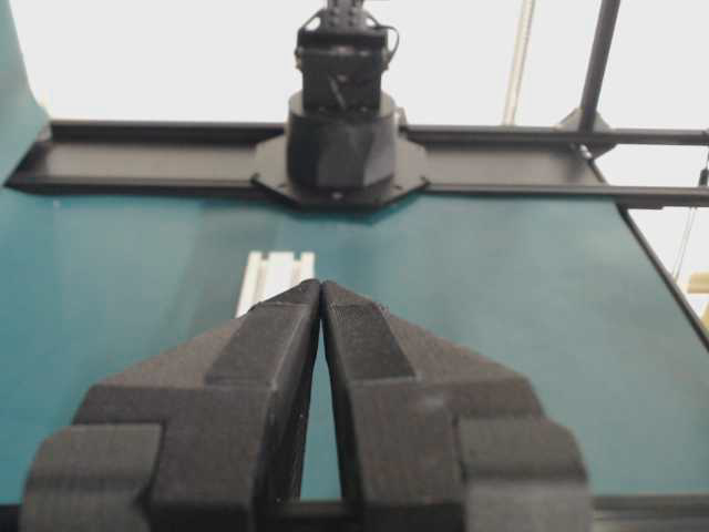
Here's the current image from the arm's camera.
<question>how far the rail @ (275,277) from the spot at pixel (515,40)</question>
<answer>650 millimeters</answer>
<question>Which is further off, the rail @ (275,277) or the spot at pixel (515,40)?</question>
<answer>the spot at pixel (515,40)</answer>
<question>I'd like to know the distance between the spot at pixel (306,265) and the spot at pixel (633,487).</question>
<answer>361 millimeters</answer>
<question>Who's farther from the camera here, the spot at pixel (495,276) or the spot at pixel (633,487)?</question>
<answer>the spot at pixel (495,276)</answer>
<question>Please tell me the depth of the spot at pixel (139,450) as seen from the camera.</question>
<answer>84 millimeters</answer>
